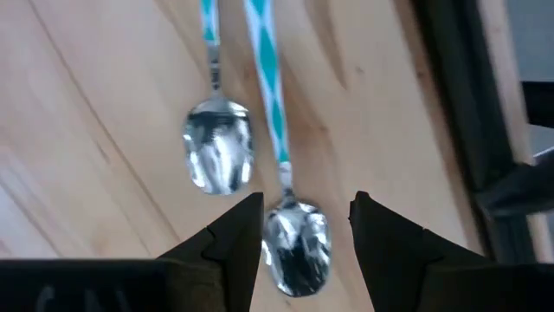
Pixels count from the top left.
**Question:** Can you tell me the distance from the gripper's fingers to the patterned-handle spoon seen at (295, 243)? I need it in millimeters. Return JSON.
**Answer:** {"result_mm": 63}

